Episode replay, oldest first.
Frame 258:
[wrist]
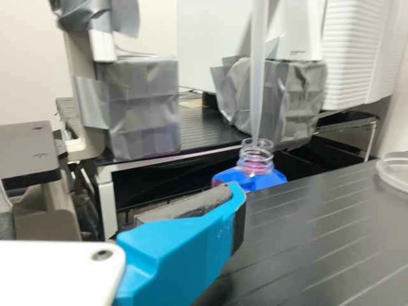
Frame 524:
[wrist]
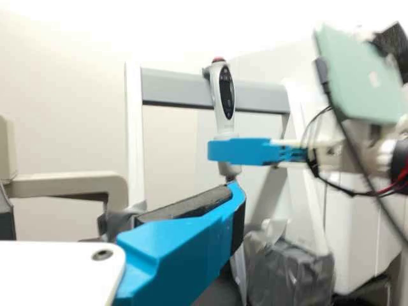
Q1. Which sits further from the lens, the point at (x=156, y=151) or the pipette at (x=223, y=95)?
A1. the point at (x=156, y=151)

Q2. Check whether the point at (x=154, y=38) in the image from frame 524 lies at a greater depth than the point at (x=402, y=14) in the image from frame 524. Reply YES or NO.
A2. YES

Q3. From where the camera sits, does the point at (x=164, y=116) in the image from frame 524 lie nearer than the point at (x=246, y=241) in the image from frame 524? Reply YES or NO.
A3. NO

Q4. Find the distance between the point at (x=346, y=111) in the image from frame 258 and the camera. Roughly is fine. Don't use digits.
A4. sixty-three centimetres

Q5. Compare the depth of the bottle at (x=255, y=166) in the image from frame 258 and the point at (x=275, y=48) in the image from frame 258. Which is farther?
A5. the point at (x=275, y=48) in the image from frame 258

